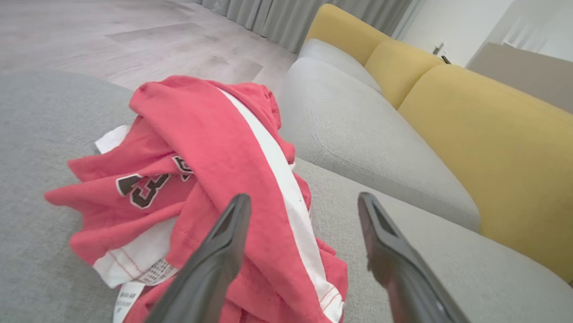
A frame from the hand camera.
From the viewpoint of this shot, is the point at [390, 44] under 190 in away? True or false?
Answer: true
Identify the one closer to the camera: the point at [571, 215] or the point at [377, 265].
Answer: It's the point at [377, 265].
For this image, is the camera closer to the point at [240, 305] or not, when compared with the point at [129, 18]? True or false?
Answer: true
